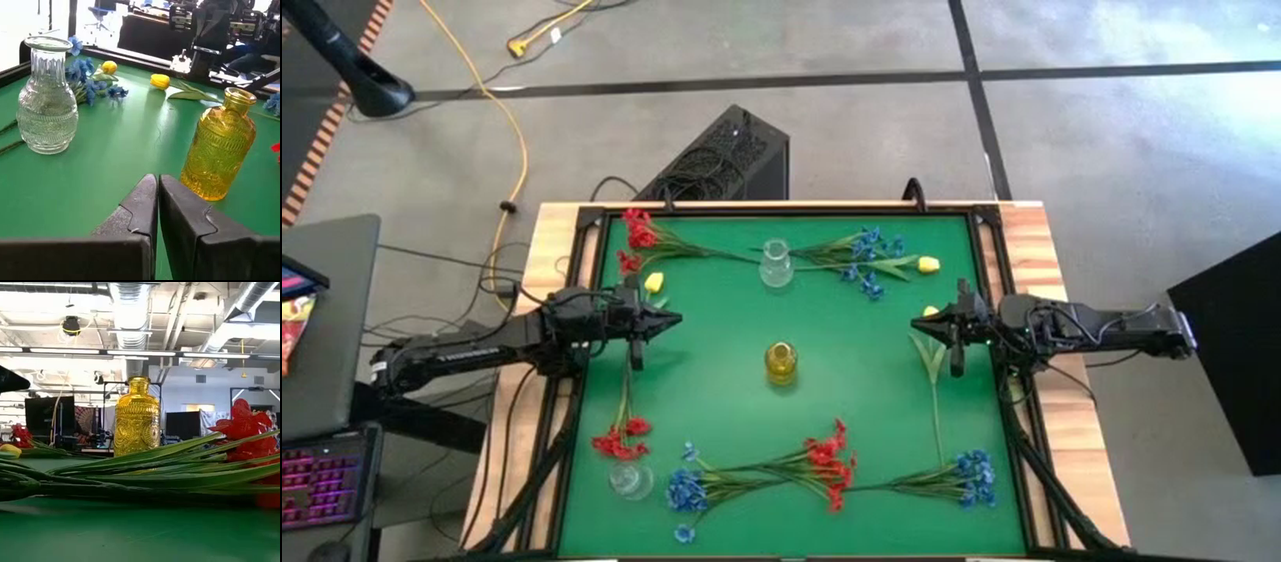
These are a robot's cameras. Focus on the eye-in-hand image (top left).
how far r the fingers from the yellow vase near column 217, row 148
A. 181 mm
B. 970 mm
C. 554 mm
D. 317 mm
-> A
